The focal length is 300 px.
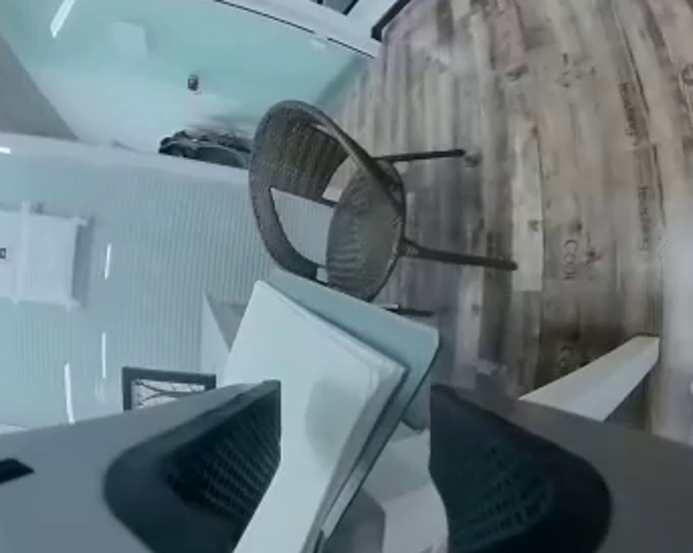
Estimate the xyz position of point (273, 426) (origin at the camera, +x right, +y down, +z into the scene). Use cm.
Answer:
(-2.3, 4.9, 9.4)

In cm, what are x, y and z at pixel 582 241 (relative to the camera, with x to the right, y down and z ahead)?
(57.7, -7.2, 62.5)

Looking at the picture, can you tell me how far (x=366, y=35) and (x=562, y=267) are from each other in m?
1.603

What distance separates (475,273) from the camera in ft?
2.984

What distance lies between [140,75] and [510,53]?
2245 mm

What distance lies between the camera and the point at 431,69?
1.087m

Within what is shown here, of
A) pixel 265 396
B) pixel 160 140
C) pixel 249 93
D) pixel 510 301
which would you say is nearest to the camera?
pixel 265 396

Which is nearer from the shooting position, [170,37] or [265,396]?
[265,396]

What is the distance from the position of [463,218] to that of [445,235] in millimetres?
93

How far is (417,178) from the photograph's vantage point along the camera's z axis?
1.163 metres

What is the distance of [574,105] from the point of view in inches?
23.77

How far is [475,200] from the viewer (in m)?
0.912

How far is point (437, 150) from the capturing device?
1.064 m

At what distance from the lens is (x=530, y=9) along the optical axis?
2.165 feet

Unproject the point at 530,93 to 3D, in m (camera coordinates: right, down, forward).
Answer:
(0.547, -0.531, 0.714)

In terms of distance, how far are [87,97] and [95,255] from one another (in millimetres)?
1920

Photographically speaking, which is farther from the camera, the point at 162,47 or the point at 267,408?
the point at 162,47

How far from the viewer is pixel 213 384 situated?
0.454m

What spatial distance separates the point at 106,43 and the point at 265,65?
1035 millimetres

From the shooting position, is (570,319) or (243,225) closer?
(570,319)

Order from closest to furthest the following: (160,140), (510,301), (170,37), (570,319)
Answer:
(570,319)
(510,301)
(170,37)
(160,140)

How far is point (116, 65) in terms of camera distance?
147.0 centimetres

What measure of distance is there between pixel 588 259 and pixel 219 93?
237.4 cm
